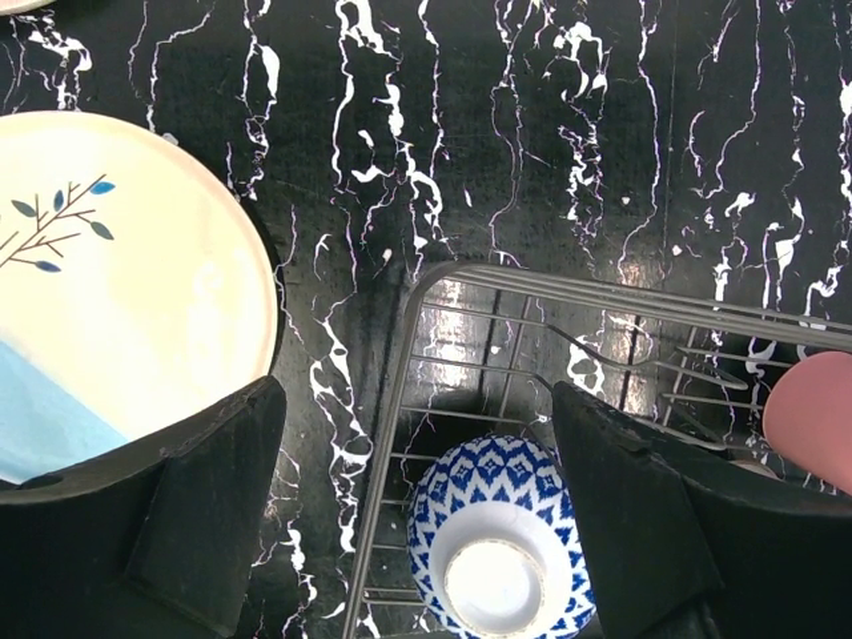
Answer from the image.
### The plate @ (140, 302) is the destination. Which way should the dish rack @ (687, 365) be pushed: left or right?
left

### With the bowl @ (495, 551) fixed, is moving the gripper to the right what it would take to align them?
yes

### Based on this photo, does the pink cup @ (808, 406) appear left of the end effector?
no

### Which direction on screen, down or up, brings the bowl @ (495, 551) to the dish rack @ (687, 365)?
up

